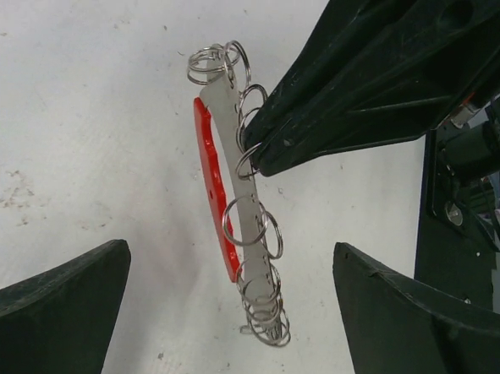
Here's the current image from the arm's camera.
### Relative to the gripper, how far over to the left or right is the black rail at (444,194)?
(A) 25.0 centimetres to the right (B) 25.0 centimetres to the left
(A)

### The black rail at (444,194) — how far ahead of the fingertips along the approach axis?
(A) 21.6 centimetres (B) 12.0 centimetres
(A)

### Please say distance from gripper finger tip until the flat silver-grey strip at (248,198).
2.2 centimetres.

